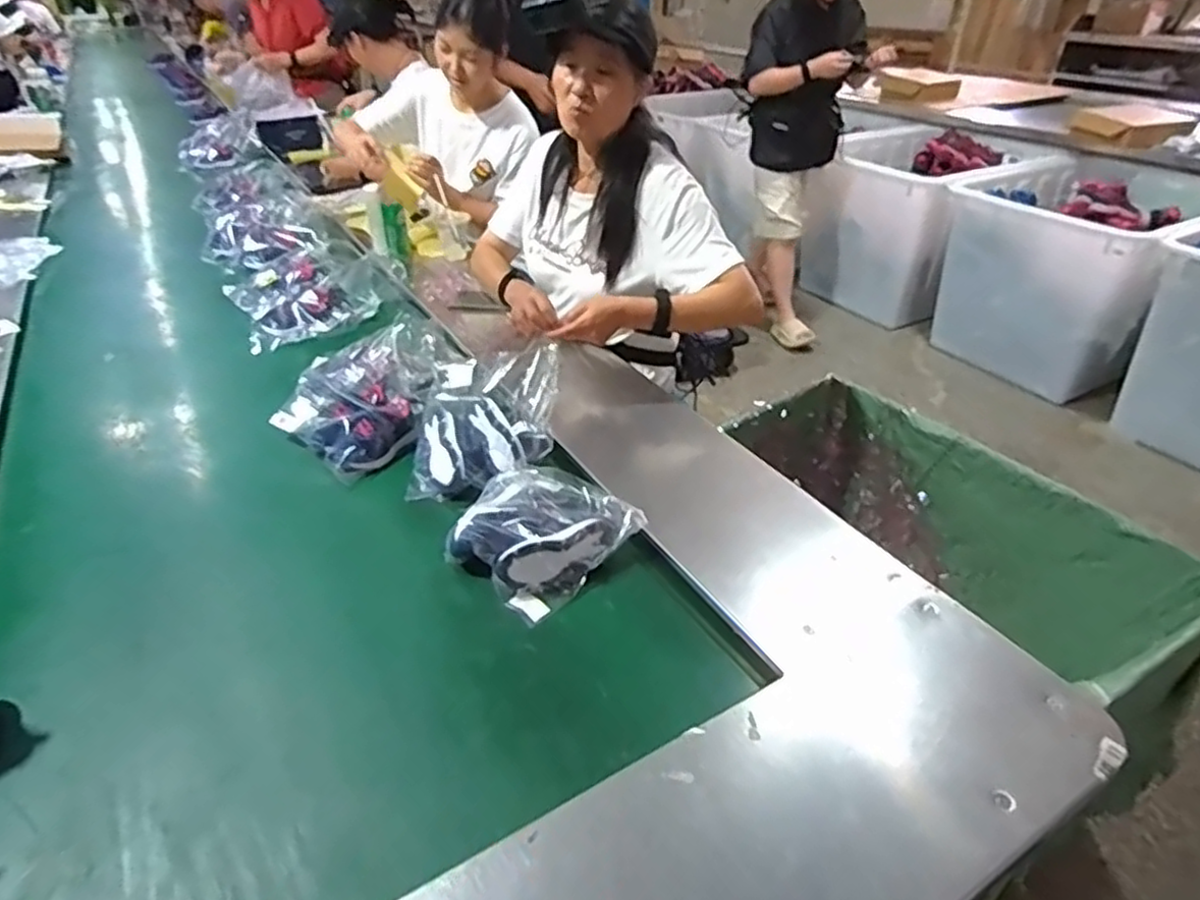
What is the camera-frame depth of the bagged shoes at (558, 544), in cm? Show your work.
Edge pixels: (601, 490), (507, 606)
Actual span parallel to the image plane ≈ 20.3 cm
Span in pixels = √((601 - 507)² + (606 - 490)²) = 149 px
Focal length ≈ 710 px
Depth = focal length × actual span / span in pixels = 710 × 20.3 / 149 = 96.7 cm
